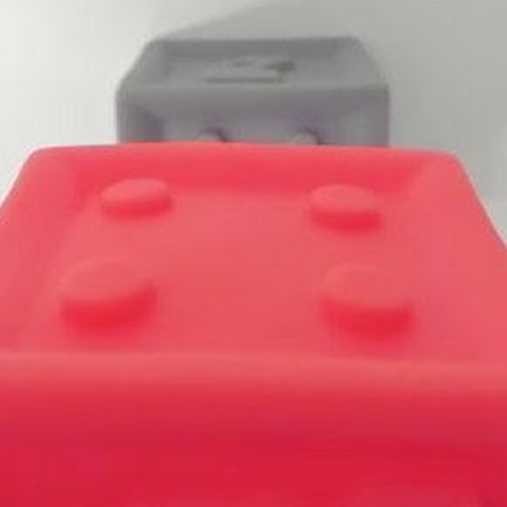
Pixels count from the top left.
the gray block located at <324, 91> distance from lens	175mm
